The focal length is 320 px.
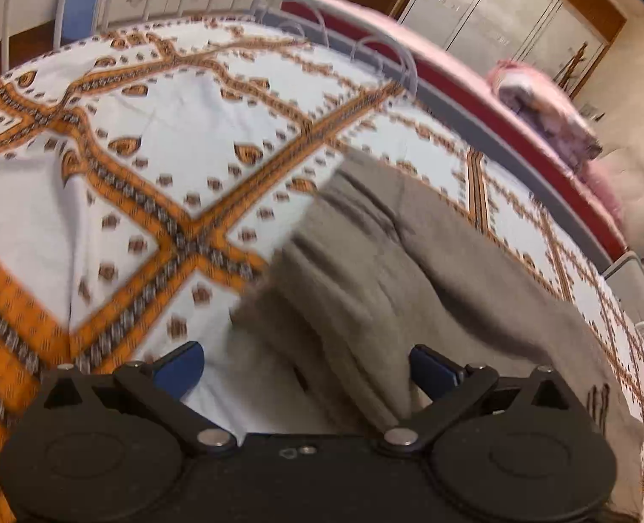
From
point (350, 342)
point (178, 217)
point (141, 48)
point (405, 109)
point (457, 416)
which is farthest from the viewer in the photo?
point (405, 109)

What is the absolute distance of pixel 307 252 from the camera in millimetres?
121

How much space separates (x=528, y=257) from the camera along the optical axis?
35.1 centimetres

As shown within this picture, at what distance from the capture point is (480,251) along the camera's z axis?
0.735 ft

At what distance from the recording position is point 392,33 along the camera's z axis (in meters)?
1.040

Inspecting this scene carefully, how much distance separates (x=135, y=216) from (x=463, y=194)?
1.129 ft

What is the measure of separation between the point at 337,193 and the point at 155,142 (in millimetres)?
143

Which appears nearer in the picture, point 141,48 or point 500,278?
point 500,278

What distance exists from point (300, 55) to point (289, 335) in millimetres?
491

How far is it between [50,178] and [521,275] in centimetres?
37.7

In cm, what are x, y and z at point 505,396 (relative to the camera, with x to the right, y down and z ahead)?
(5.6, 4.0, 7.8)

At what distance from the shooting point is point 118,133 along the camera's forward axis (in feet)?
0.611

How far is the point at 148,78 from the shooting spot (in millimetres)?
240

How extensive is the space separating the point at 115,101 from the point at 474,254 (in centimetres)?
31.6

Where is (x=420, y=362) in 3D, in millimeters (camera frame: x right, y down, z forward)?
(41, 42, 122)

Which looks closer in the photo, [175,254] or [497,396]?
[497,396]

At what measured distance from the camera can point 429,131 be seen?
458 millimetres

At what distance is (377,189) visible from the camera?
0.184 meters

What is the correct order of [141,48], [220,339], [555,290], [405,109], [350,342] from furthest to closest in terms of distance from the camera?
[405,109], [555,290], [141,48], [220,339], [350,342]

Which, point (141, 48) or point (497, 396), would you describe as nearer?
point (497, 396)

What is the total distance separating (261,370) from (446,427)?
0.101 metres

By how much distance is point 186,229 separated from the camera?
0.573ft

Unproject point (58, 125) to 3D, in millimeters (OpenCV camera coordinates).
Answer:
(-185, -100, 150)
